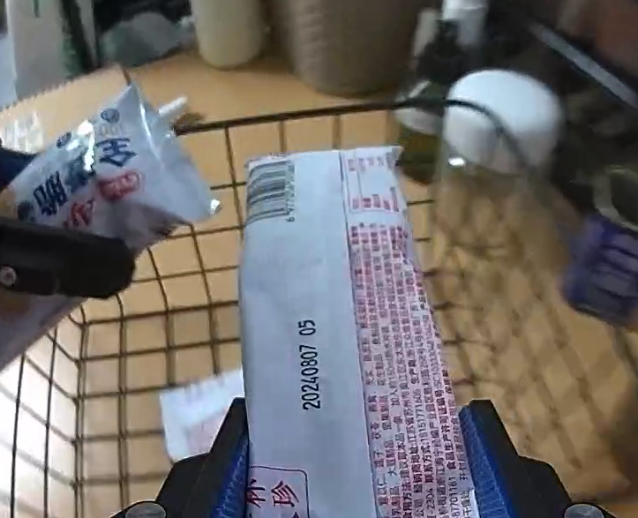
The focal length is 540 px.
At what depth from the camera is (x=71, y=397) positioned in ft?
0.960

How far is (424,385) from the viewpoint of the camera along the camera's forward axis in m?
0.115

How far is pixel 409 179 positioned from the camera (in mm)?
405

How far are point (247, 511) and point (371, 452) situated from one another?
28 mm

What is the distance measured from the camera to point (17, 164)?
0.528 feet

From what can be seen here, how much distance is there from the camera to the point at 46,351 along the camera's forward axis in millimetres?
314

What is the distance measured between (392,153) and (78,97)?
431 mm

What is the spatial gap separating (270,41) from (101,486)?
0.439 m

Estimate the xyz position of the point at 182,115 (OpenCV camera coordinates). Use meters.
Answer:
(-0.123, -0.128, 0.463)

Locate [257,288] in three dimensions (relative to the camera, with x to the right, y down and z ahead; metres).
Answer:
(-0.015, 0.007, 0.133)

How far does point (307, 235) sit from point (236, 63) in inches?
16.59

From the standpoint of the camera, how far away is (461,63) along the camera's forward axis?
1.105 feet

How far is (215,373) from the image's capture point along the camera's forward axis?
0.304 metres

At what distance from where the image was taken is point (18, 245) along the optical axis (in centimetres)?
12.5

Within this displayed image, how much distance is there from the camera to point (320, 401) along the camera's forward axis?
4.47 inches

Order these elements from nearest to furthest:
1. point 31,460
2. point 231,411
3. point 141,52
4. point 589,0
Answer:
point 231,411 < point 31,460 < point 589,0 < point 141,52

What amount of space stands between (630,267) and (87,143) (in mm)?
283

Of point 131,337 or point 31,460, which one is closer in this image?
point 31,460

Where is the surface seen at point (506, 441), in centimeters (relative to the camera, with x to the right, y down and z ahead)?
(3.6, 3.6, 9.7)

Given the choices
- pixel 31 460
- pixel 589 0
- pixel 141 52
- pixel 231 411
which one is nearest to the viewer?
pixel 231 411

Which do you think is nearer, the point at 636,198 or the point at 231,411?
the point at 231,411

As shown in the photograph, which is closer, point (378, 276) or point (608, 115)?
point (378, 276)

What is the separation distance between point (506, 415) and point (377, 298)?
0.196m
